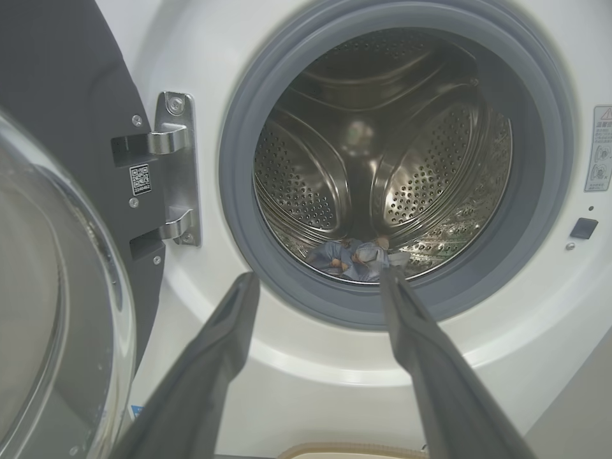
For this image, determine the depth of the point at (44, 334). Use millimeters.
192
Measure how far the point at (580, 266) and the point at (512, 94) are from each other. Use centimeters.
20.5
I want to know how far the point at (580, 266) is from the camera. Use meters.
0.316
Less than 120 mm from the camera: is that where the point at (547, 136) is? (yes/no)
No.
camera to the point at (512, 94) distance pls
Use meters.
0.273
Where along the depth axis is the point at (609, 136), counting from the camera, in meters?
0.259
